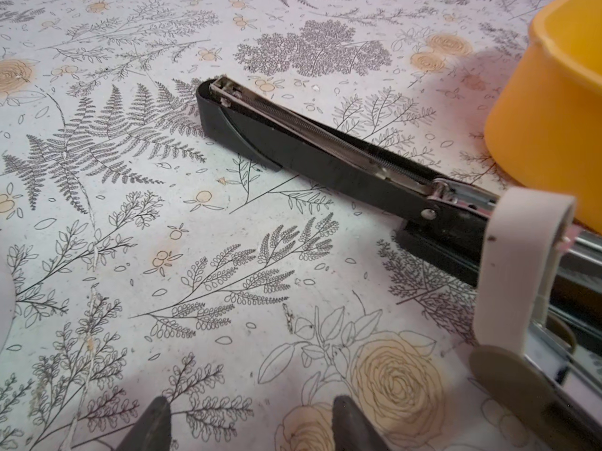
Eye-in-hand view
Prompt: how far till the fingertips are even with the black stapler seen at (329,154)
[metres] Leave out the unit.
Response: 0.101

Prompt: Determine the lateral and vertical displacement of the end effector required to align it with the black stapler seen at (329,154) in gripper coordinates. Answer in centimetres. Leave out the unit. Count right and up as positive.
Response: +4.1, +4.7

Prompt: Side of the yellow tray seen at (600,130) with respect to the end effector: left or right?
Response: right

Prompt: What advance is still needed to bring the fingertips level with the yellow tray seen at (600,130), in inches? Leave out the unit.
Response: 3.4

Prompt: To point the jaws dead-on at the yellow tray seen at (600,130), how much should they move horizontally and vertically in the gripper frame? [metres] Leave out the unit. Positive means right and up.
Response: +0.160, +0.061

